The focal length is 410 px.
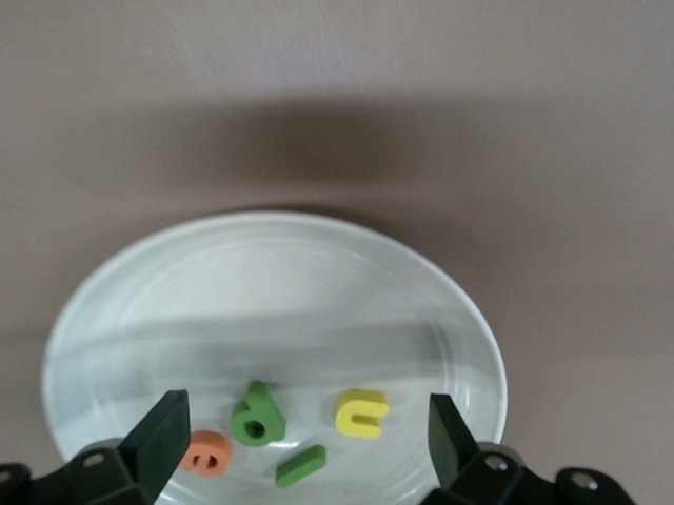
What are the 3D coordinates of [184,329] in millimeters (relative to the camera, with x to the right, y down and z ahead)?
(-69, 34, 182)

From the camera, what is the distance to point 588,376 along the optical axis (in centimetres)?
20.1

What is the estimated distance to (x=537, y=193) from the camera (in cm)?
16.6

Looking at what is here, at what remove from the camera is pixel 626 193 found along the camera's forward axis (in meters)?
0.17

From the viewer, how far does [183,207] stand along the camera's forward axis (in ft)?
0.55

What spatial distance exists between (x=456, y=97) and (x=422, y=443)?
164 mm

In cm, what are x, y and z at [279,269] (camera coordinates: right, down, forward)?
(-2.5, 0.7, 17.1)

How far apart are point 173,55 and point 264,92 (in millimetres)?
35

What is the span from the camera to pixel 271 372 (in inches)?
7.59

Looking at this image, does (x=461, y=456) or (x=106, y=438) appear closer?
(x=461, y=456)

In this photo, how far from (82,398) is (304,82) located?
0.547 ft

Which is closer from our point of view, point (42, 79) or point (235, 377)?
point (42, 79)

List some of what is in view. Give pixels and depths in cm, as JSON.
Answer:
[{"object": "beige plate", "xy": [263, 273], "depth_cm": 17.2}]

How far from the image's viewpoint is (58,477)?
0.332 ft

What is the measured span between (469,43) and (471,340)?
0.12m

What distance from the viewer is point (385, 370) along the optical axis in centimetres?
19.3

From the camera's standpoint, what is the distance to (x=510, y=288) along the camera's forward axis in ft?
0.60

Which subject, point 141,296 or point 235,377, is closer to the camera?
point 141,296
